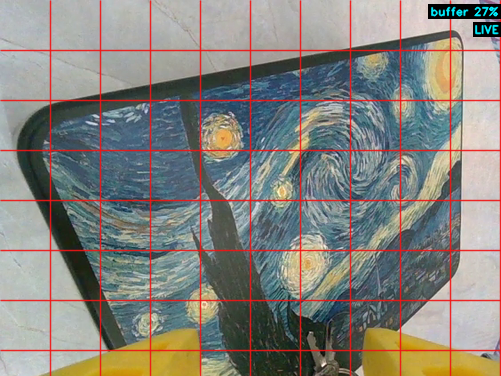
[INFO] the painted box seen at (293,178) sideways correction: Right by 6 millimetres.
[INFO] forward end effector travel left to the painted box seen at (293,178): 77 millimetres.
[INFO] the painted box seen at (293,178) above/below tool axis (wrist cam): Up by 19 millimetres.
